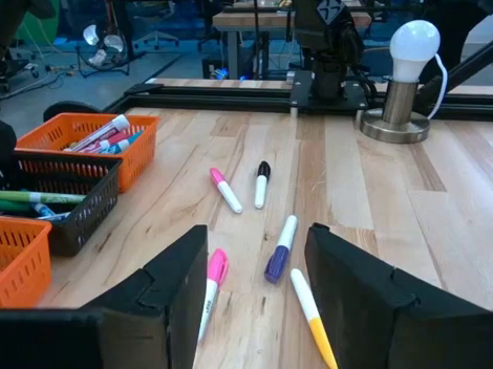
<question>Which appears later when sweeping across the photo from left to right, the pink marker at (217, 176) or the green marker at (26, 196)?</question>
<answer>The pink marker.</answer>
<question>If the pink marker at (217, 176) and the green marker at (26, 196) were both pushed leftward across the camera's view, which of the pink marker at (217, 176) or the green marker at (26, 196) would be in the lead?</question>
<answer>The green marker.</answer>
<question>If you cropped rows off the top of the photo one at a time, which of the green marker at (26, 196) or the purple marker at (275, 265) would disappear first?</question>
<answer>The green marker.</answer>
